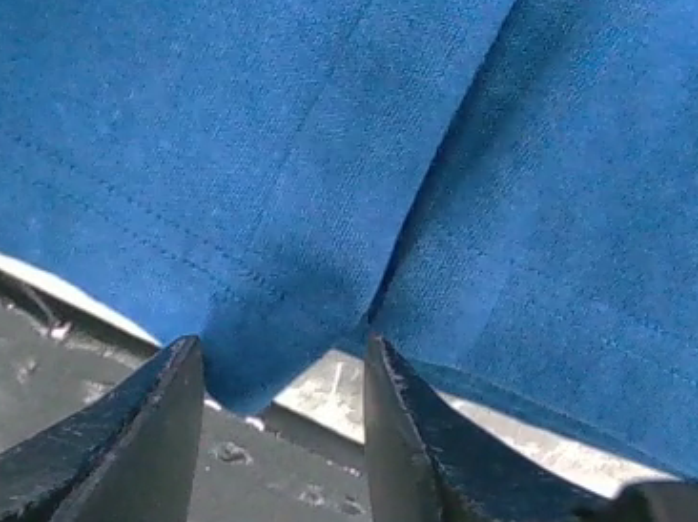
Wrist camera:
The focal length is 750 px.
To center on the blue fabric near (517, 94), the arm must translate right.
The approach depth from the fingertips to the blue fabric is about 2.8 centimetres.
